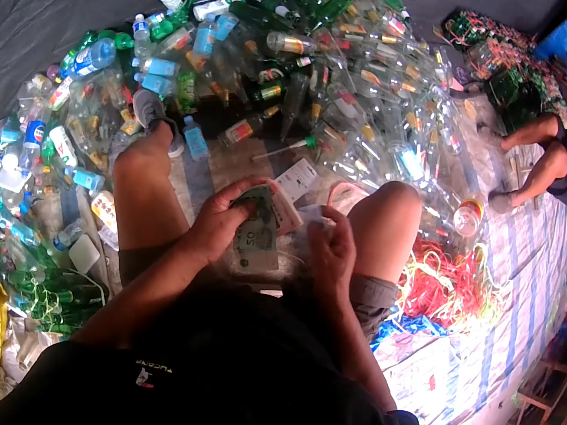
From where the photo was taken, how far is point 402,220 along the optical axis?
42.6 cm

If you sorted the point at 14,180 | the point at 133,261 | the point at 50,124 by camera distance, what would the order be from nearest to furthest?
the point at 133,261, the point at 14,180, the point at 50,124

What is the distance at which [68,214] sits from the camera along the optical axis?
30.11 inches

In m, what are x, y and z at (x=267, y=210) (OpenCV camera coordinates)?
(-0.024, -0.002, 0.399)

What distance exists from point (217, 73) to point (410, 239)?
859 mm

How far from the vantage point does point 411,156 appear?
876 millimetres

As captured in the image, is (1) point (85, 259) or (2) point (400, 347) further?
(2) point (400, 347)

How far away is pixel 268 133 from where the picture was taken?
0.928m

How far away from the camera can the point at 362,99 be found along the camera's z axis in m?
0.925

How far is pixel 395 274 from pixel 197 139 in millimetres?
733

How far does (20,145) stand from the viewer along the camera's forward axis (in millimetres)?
612

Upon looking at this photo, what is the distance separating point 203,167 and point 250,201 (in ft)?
1.821

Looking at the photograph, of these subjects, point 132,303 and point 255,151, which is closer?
point 132,303

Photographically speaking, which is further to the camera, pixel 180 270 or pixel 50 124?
pixel 50 124

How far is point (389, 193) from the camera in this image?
17.39 inches

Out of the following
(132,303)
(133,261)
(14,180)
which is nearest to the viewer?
(132,303)

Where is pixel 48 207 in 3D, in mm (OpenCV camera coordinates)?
(-909, -17, 746)

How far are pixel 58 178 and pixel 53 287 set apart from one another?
47.3 cm

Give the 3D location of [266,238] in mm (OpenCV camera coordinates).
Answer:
(-26, 40, 404)

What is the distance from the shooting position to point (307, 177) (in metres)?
0.926

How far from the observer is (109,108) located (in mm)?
829

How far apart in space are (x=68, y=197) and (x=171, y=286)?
789 mm

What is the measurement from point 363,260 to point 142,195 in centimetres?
38.6
